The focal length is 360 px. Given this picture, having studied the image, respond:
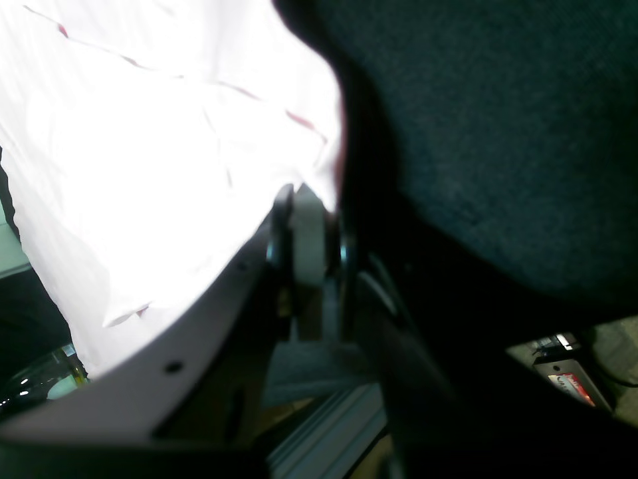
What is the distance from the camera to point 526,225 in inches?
3.24

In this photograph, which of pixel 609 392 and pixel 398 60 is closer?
pixel 398 60

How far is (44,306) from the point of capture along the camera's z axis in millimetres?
726

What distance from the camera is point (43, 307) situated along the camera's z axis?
72.4cm

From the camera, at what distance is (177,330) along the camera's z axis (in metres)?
0.066

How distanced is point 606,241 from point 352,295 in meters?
0.056

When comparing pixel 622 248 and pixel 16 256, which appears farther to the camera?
pixel 16 256

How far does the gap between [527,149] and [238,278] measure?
0.068 metres

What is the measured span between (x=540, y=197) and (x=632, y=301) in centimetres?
3.1

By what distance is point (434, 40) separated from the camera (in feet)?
0.267

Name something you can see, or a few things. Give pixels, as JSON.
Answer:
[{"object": "T-shirt", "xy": [129, 134]}]

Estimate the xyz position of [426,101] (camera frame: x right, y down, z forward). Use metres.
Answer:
(0.026, -0.033, 0.087)

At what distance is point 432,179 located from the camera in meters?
0.093

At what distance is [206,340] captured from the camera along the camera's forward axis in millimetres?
63

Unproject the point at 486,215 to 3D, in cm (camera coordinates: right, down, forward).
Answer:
(4.0, -0.6, 8.7)

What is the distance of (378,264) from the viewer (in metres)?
0.082

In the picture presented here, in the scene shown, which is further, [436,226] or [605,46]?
[436,226]

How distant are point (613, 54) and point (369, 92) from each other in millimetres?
50
